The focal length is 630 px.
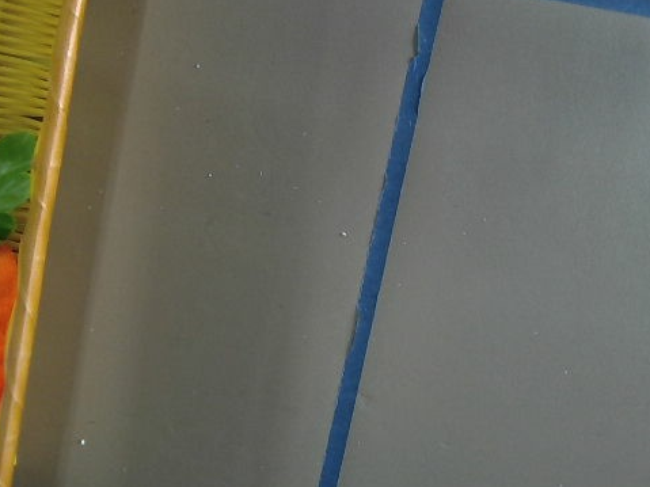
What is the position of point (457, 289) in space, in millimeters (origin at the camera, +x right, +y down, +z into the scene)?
(70, 24, 330)

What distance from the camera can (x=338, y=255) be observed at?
1.096 feet

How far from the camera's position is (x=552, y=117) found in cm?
30.9

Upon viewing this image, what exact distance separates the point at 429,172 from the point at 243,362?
0.475ft

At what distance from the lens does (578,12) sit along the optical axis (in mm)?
299

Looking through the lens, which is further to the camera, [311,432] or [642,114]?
[311,432]

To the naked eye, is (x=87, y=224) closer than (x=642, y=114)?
No

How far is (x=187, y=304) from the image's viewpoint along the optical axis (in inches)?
13.68

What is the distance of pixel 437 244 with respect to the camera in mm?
327

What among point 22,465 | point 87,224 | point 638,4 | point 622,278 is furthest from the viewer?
point 22,465

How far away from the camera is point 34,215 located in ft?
0.912

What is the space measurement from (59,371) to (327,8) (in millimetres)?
249

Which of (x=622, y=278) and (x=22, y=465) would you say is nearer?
(x=622, y=278)

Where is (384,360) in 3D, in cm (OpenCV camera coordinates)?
(3.2, 6.3, 34.1)

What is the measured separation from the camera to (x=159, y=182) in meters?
0.337

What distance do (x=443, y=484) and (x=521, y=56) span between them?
0.232m

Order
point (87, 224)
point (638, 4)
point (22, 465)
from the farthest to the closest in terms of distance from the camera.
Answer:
point (22, 465) > point (87, 224) > point (638, 4)

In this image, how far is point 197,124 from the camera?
32.9cm

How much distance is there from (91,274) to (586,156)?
10.63 inches

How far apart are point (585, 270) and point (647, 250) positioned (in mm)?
32

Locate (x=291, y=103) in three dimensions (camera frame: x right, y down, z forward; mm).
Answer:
(-18, -73, 322)

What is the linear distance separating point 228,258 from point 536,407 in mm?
183

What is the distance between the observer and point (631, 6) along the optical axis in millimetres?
296
